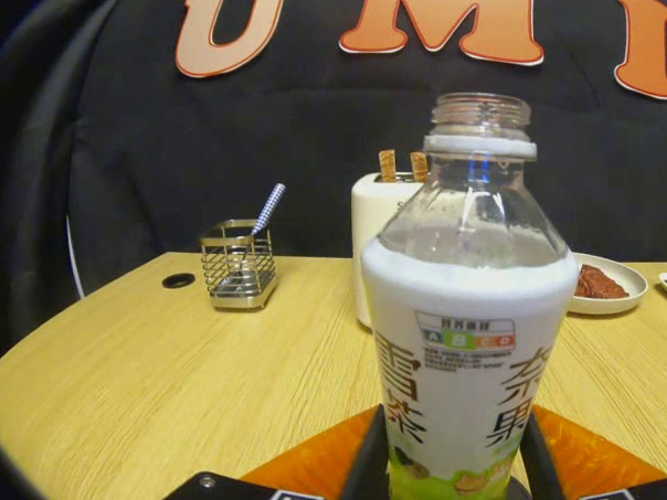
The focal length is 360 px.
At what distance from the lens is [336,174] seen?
21.77 inches

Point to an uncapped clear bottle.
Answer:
(467, 337)

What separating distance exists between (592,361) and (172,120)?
0.760m

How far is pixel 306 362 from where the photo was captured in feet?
0.925

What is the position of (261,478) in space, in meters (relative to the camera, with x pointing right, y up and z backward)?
(-0.032, -0.082, -0.095)

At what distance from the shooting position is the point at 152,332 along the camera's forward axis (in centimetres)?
35.0

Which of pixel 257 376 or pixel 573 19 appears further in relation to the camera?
pixel 573 19

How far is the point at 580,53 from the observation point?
1.360 feet

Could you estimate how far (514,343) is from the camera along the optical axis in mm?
74

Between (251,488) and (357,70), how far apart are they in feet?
1.876

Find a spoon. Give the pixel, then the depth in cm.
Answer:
[268,209], 42.9 cm

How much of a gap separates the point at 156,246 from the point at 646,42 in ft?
3.508

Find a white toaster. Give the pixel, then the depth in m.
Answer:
(374, 215), 0.312 m

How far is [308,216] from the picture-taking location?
1.920ft

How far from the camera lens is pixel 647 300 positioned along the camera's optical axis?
0.309m

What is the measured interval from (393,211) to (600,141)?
439 mm

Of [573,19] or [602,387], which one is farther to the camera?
[573,19]

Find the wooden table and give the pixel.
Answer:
[161,381]

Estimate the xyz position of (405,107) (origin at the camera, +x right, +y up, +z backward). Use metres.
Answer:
(0.093, 0.244, -0.496)

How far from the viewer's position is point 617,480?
0.060 meters

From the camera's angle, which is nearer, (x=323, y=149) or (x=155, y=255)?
(x=323, y=149)
